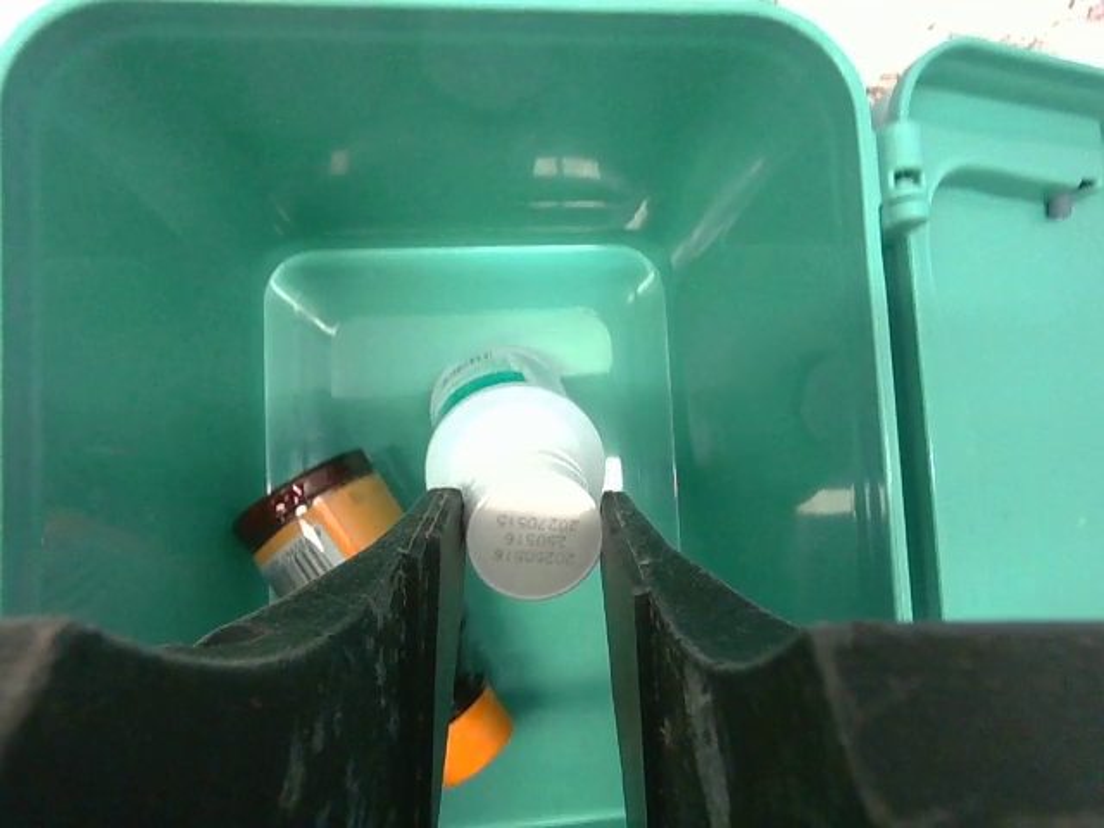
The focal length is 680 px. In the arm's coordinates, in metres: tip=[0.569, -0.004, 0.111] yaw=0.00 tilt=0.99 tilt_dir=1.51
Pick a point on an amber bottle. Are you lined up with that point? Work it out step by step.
Amber bottle: at (319, 514)
Spot straight below the gripper: (530, 507)
Error right in the picture: about -0.056 m
Error up in the picture: about -0.002 m
Picture right, in the arm's axes = (cos(yaw), sin(yaw)) = (cos(0.00), sin(0.00)) = (1.000, 0.000)
Picture up, in the arm's axes = (-sin(yaw), cos(yaw)) = (0.000, 1.000)
Move = error right * picture right + error up * picture up = -0.056 * (1.000, 0.000) + (-0.002) * (0.000, 1.000) = (-0.056, -0.002) m
New position = tip + move = (0.569, -0.004) + (-0.056, -0.002) = (0.513, -0.006) m
Distance to move = sqrt((-0.056)^2 + (-0.002)^2) = 0.056 m
Lined up (within 0.02 m)? 0.056 >= 0.02, so no
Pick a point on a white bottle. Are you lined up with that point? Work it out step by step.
White bottle: at (514, 452)
Spot straight below the gripper: (530, 507)
Error right in the picture: about -0.004 m
Error up in the picture: about 0.012 m
Picture right, in the arm's axes = (cos(yaw), sin(yaw)) = (cos(0.00), sin(0.00)) = (1.000, 0.000)
Picture up, in the arm's axes = (-sin(yaw), cos(yaw)) = (0.000, 1.000)
Move = error right * picture right + error up * picture up = -0.004 * (1.000, 0.000) + 0.012 * (0.000, 1.000) = (-0.004, 0.012) m
New position = tip + move = (0.569, -0.004) + (-0.004, 0.012) = (0.565, 0.008) m
Distance to move = sqrt((-0.004)^2 + 0.012^2) = 0.013 m
Lined up (within 0.02 m)? 0.013 < 0.02, so yes
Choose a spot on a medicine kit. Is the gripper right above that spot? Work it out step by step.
Medicine kit: at (157, 259)
Spot straight below the gripper: (530, 507)
Error right in the picture: about -0.089 m
Error up in the picture: about 0.060 m
Picture right, in the arm's axes = (cos(yaw), sin(yaw)) = (cos(0.00), sin(0.00)) = (1.000, 0.000)
Picture up, in the arm's axes = (-sin(yaw), cos(yaw)) = (0.000, 1.000)
Move = error right * picture right + error up * picture up = -0.089 * (1.000, 0.000) + 0.060 * (0.000, 1.000) = (-0.089, 0.060) m
New position = tip + move = (0.569, -0.004) + (-0.089, 0.060) = (0.480, 0.056) m
Distance to move = sqrt((-0.089)^2 + 0.060^2) = 0.107 m
Lined up (within 0.02 m)? 0.107 >= 0.02, so no
